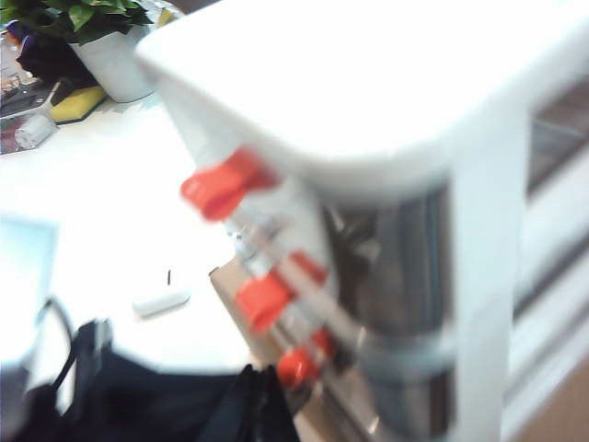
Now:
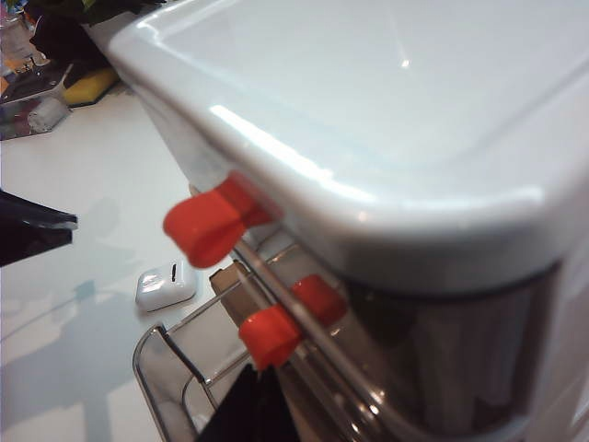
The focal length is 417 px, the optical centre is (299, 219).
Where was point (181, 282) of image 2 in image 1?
[176, 286]
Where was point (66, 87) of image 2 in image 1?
[53, 104]
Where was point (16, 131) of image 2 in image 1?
[3, 148]
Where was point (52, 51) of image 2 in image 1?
[39, 70]
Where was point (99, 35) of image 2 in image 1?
[88, 54]
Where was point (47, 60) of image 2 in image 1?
[33, 79]
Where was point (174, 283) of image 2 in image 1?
[169, 287]
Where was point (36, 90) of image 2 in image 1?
[22, 108]
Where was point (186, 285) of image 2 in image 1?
[181, 291]
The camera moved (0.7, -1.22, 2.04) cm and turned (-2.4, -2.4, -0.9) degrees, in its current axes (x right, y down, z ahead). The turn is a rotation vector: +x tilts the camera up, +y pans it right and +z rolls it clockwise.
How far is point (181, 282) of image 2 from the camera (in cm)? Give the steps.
Same point in image 1: (176, 286)
Lens distortion: small
Without the rotation = (176, 286) rotated by (2.4, 2.4, 0.9) degrees = (195, 266)
Shift in y = 266 - 282 = -16 px
Pixels from centre = 266 - 219 = 47 px
Depth = (focal length * move down - pixels from centre * move ahead) / shift = (417 * (-1.22) - 47 * 2.04) / (-16) = (-508.74 - 95.88) / (-16) = -604.62 / (-16) = 37.8 cm
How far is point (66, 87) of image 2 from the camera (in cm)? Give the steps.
Same point in image 1: (53, 104)
Lens distortion: small
Without the rotation = (53, 104) rotated by (2.4, 2.4, 0.9) degrees = (75, 84)
Shift in x = 75 - 66 = 9 px, too small to triangulate
Depth: about 85.8 cm
